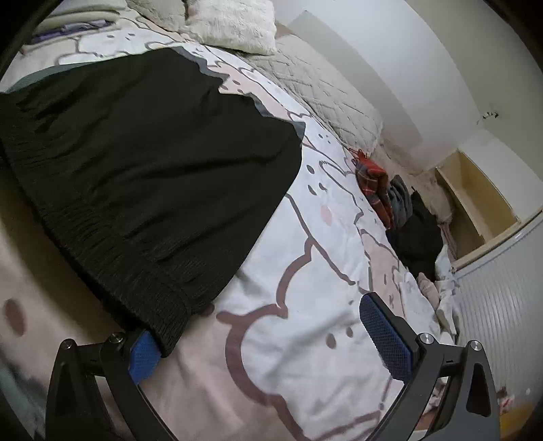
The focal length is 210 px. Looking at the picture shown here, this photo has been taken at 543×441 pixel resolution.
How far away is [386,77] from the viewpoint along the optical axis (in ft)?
2.82

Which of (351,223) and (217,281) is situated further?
(351,223)

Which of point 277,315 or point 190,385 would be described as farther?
point 277,315

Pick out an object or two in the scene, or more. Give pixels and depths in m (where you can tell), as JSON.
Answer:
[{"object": "black ribbed hem", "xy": [159, 305]}, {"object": "sweater", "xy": [143, 162], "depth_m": 0.149}]

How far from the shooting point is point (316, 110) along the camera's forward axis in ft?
2.26

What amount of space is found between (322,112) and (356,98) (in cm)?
24.0

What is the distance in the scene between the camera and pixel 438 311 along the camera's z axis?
1.460 ft

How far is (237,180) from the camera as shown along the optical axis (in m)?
0.23

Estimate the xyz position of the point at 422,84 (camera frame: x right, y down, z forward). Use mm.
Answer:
(923, -924, 800)

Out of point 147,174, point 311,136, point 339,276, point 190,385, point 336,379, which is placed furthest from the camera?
point 311,136

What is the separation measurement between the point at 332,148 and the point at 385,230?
0.30 meters

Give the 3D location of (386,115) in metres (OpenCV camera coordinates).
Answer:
(0.719, -0.745, 1.037)

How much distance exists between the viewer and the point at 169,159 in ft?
0.56

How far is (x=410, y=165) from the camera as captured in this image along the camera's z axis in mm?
1104

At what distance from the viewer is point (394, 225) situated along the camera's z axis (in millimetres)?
604

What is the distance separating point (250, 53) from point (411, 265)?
0.95 meters

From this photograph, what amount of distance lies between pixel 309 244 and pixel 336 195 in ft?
0.66

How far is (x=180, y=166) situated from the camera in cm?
17.8
